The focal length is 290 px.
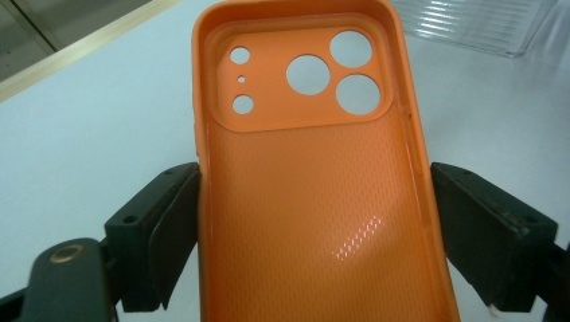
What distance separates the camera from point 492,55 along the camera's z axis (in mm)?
226

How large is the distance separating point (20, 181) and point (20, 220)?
0.038 m

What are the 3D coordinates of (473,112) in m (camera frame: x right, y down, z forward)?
(0.127, -0.033, 0.196)

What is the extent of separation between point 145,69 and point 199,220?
0.823 feet

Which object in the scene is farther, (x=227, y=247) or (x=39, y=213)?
(x=39, y=213)

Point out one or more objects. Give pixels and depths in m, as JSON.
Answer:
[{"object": "case", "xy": [316, 181], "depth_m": 0.092}]

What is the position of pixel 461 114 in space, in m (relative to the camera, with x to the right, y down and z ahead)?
(0.119, -0.032, 0.196)

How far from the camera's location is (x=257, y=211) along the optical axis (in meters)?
0.090

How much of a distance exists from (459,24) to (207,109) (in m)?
0.260

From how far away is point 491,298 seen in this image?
0.206 feet

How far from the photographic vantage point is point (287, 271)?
0.086 metres

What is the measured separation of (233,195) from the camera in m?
0.090

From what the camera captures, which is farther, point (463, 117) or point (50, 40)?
point (50, 40)

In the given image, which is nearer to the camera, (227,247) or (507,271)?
(507,271)

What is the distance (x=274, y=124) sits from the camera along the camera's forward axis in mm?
96

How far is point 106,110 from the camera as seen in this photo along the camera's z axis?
0.252 meters

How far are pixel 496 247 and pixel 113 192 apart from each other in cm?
21.2

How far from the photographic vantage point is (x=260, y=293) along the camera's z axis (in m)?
0.085
